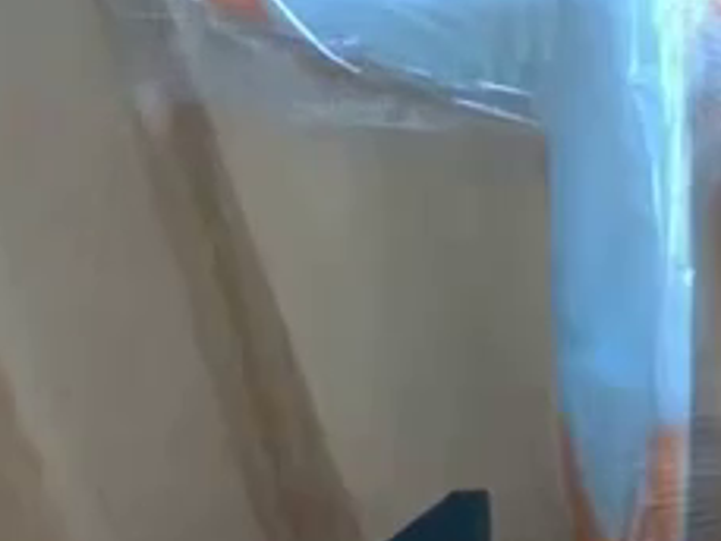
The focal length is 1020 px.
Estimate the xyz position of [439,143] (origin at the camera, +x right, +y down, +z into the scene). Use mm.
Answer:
(9, -13, 107)

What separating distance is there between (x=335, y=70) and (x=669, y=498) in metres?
0.056

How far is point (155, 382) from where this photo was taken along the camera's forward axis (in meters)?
0.129

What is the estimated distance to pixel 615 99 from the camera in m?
0.092

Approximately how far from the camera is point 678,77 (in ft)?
0.298

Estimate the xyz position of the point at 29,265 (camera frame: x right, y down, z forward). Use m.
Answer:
(-0.039, 0.000, 0.136)

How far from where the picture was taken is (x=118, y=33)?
128 mm

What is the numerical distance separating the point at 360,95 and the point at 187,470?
0.050 metres

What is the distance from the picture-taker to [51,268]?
13.5cm

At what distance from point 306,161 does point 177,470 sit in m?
0.041

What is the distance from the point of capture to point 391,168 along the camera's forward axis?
11.0cm

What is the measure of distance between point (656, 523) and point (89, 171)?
7.9 cm

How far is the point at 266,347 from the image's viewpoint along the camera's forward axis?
0.398 feet

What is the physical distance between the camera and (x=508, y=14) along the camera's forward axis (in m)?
0.100

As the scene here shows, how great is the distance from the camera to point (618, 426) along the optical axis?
0.092 meters

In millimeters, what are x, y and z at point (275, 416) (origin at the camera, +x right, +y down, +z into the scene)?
(-9, 17, 122)
